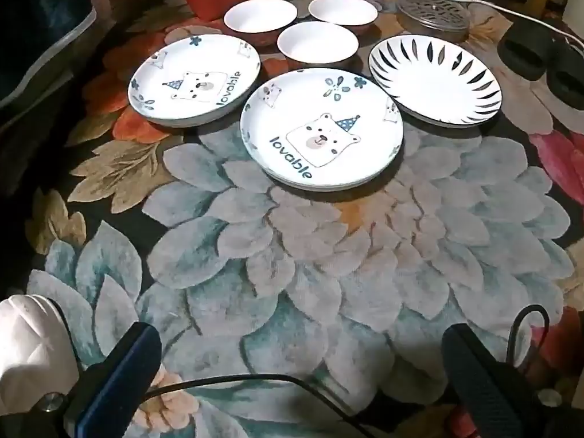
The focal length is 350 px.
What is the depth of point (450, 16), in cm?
51.1
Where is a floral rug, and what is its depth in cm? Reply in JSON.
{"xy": [158, 227], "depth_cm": 36.3}
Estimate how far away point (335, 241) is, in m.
0.35
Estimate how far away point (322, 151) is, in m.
0.40
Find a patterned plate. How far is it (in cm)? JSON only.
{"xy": [320, 129], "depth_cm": 41.4}
